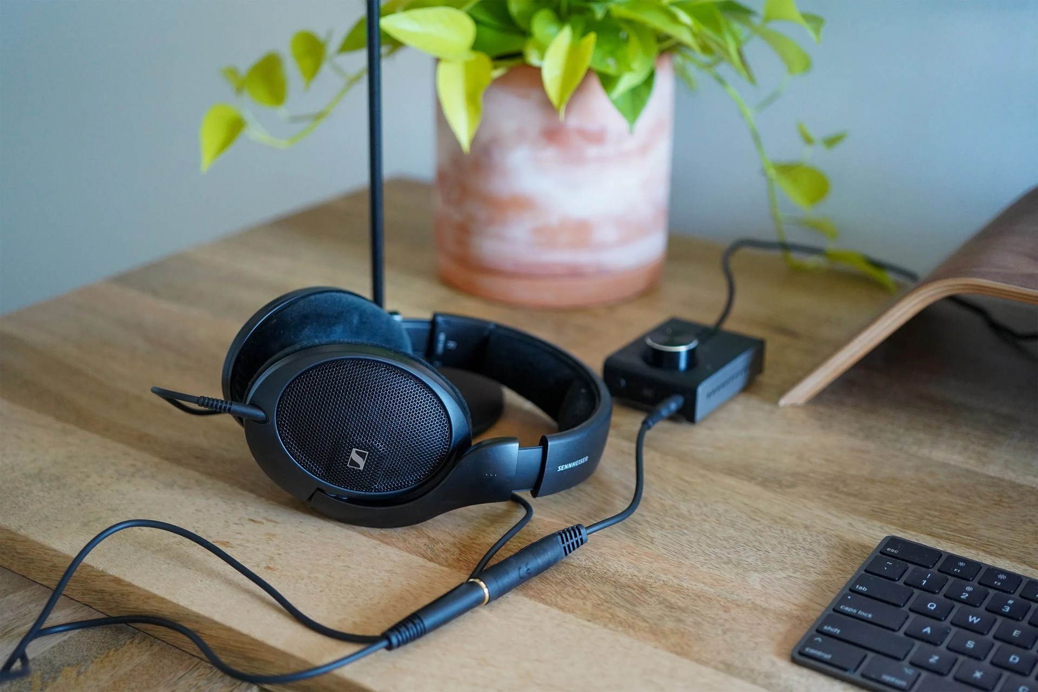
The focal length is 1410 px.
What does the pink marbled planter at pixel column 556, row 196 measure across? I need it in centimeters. I'd put it at 16.1 cm.
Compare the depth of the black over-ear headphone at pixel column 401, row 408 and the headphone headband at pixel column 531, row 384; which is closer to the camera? Should be the black over-ear headphone.
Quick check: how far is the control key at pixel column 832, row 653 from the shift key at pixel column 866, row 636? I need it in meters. Somewhere around 0.019 m.
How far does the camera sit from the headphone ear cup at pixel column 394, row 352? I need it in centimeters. Estimated at 61.3 cm.
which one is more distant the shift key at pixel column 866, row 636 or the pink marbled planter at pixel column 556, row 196 The pink marbled planter sits farther back.
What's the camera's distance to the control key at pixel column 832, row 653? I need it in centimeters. Looks like 56.1 cm.
